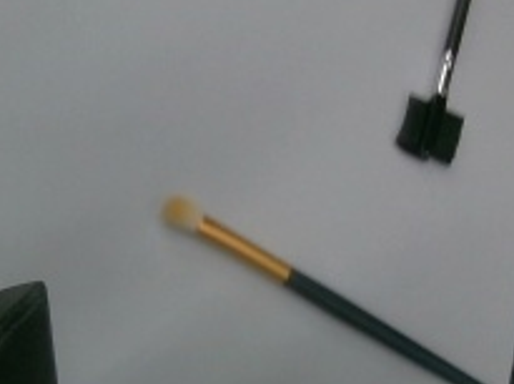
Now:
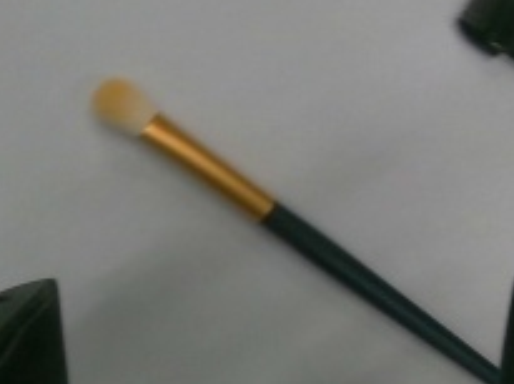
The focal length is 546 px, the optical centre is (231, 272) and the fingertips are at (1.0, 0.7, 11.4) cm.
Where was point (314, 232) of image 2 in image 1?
[324, 288]
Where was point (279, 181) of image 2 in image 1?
[292, 255]
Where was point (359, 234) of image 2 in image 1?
[358, 290]
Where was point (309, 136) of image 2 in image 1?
[309, 223]
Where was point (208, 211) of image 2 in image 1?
[245, 280]
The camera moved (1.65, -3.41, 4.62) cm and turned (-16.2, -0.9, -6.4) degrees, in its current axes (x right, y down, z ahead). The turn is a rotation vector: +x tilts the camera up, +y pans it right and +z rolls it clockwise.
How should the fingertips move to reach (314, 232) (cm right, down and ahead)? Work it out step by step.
In image 1: (324, 288)
Lens distortion: small
Without the rotation = (324, 288) rotated by (16.2, 0.9, 6.4) degrees = (342, 142)
Parallax in y = 142 − 232 = -90 px
Pixels from centre = 142 − 272 = -130 px
Depth = (focal length × move down − pixels from centre × move ahead) ÷ parallax = (546 × (-3.41) − (-130) × 4.62) ÷ (-90) = (-1861.86 − (-600.6)) ÷ (-90) = -1261.26 ÷ (-90) = 14.0 cm
Right of the camera = (x − centre x) × depth ÷ focal length = (314 − 231) × 14.0 ÷ 546 = 2.1 cm
Down from the camera = (y − centre y) × depth ÷ focal length = (232 − 272) × 14.0 ÷ 546 = -1.0 cm
From the fingertips = (right, down, depth) − fingertips = (2.1, -1.0, 14.0) − (1.0, 0.7, 11.4) = (1.1, -1.7, 2.6) cm
Would closing now pinch that exact spot? no
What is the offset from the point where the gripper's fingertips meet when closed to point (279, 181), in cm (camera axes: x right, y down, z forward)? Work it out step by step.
In image 1: (292, 255)
Lens distortion: small
Without the rotation = (292, 255) rotated by (16.2, 0.9, 6.4) degrees = (314, 103)
Parallax in y = 103 − 181 = -78 px
Pixels from centre = 103 − 272 = -169 px
Depth = (focal length × move down − pixels from centre × move ahead) ÷ parallax = (546 × (-3.41) − (-169) × 4.62) ÷ (-78) = (-1861.86 − (-780.78)) ÷ (-78) = -1081.08 ÷ (-78) = 13.9 cm
Right of the camera = (x − centre x) × depth ÷ focal length = (279 − 231) × 13.9 ÷ 546 = 1.2 cm
Down from the camera = (y − centre y) × depth ÷ focal length = (181 − 272) × 13.9 ÷ 546 = -2.3 cm
From the fingertips = (right, down, depth) − fingertips = (1.2, -2.3, 13.9) − (1.0, 0.7, 11.4) = (0.2, -3.0, 2.5) cm
Would closing now pinch that exact spot? no
